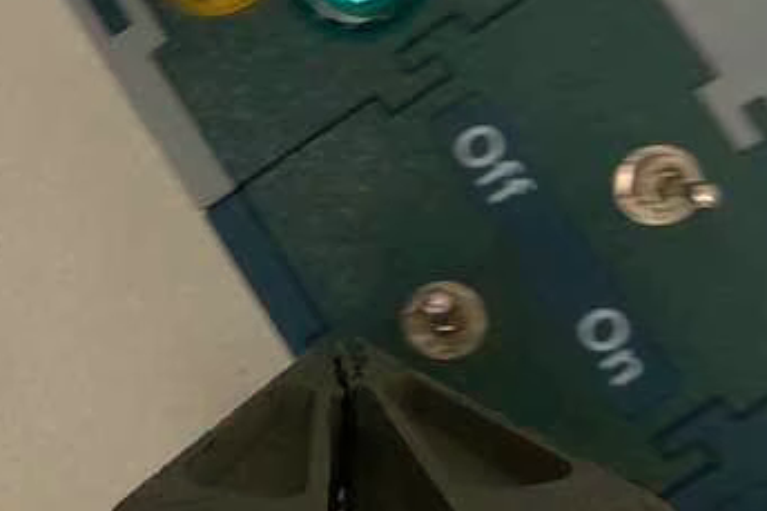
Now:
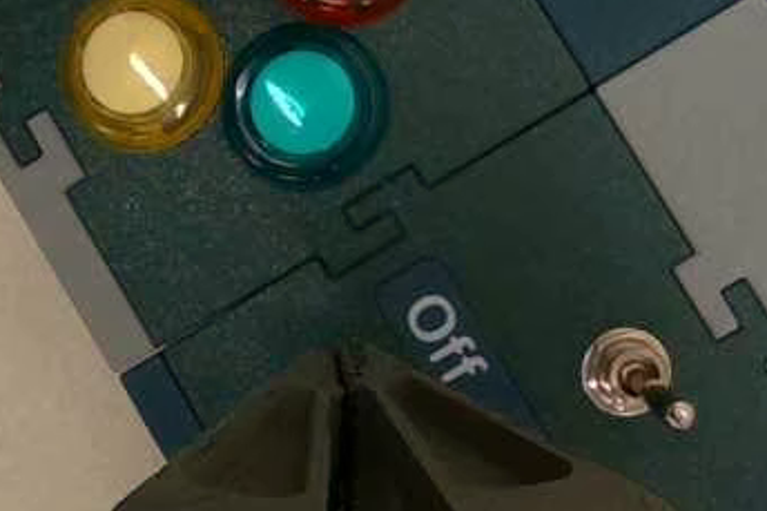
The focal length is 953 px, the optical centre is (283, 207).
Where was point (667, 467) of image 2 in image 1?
[695, 269]
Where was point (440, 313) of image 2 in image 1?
[485, 141]
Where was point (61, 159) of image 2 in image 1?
[148, 26]
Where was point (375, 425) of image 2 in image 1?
on the gripper
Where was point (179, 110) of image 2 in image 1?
out of view
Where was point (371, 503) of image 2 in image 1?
on the gripper
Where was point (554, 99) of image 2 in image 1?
out of view
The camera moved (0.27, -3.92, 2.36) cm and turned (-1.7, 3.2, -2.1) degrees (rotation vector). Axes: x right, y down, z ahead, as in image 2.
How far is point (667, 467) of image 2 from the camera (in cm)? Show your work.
In image 1: (695, 269)
Lens distortion: small
Corrected for the turn = (695, 269) rotated by (1.7, -3.2, 2.1) degrees = (631, 253)
Disparity in y = 253 - 467 = -214 px
Pixels from centre = 253 - 207 = 46 px
Depth = (focal length * move down - pixels from centre * move ahead) / disparity = (953 * (-3.92) - 46 * 2.36) / (-214) = (-3735.76 - 108.56) / (-214) = -3844.32 / (-214) = 18.0 cm
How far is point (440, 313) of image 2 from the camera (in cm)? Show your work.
In image 1: (485, 141)
Lens distortion: small
Corrected for the turn = (485, 141) rotated by (1.7, -3.2, 2.1) degrees = (433, 120)
Disparity in y = 120 - 313 = -193 px
Pixels from centre = 120 - 207 = -87 px
Depth = (focal length * move down - pixels from centre * move ahead) / disparity = (953 * (-3.92) - (-87) * 2.36) / (-193) = (-3735.76 - (-205.32)) / (-193) = -3530.44 / (-193) = 18.3 cm
